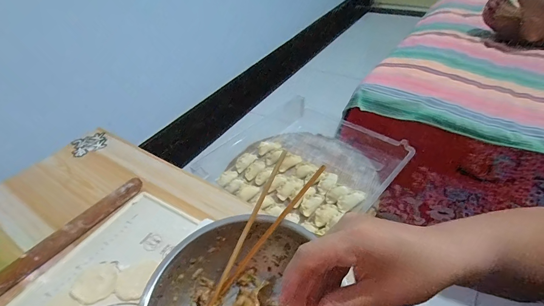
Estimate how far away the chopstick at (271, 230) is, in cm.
40.6
